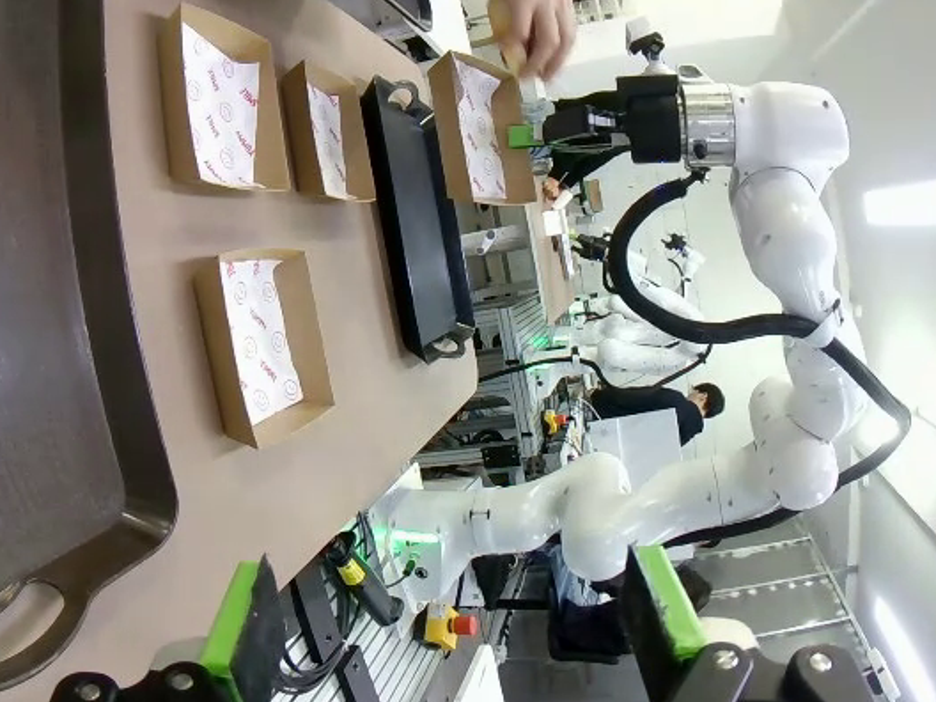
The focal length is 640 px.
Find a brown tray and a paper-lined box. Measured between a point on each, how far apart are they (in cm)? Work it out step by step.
Brown tray: at (34, 454), depth ≈ 27.8 cm
Paper-lined box: at (254, 293), depth ≈ 51.0 cm
Gap across the image ≈ 11.4 cm
Depth gap = 51.0 - 27.8 = 23.2 cm
Distance = √(gap across the image² + depth gap²) = √(11.4² + 23.2²) = 25.8 cm
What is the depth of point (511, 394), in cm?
247.7
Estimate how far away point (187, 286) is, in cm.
42.8
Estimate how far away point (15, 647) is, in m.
0.23
